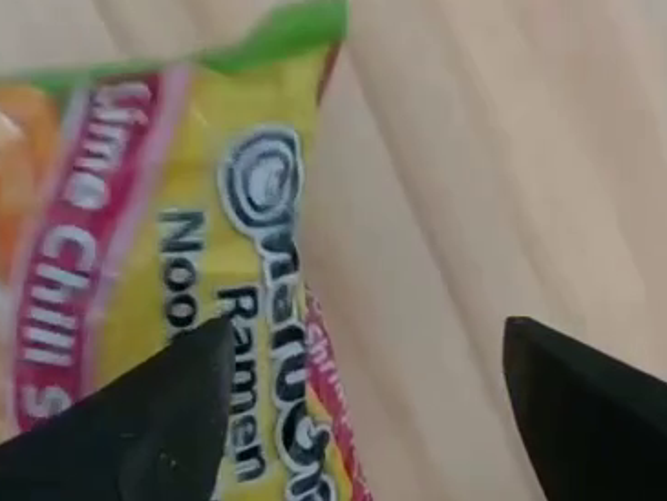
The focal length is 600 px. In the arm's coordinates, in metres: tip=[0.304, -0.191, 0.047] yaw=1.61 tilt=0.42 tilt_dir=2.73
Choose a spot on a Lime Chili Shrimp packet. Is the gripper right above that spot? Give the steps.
Lime Chili Shrimp packet: pixel (50, 214)
Going straight down, the gripper lands at: (316, 307)
Error right in the image: about -0.061 m
Error up in the image: about 0.023 m
Image right, in the arm's axes = (cos(yaw), sin(yaw)) = (cos(1.61), sin(1.61)) = (-0.039, 0.999)
Image up, in the arm's axes = (-sin(yaw), cos(yaw)) = (-0.999, -0.039)
Move = error right * image right + error up * image up = -0.061 * (-0.039, 0.999) + 0.023 * (-0.999, -0.039) = (-0.021, -0.062) m
New position = tip + move = (0.304, -0.191) + (-0.021, -0.062) = (0.283, -0.253) m
Length of the move = sqrt((-0.021)^2 + (-0.062)^2) = 0.065 m
Lined up (within 0.02 m)? 0.065 >= 0.02, so no
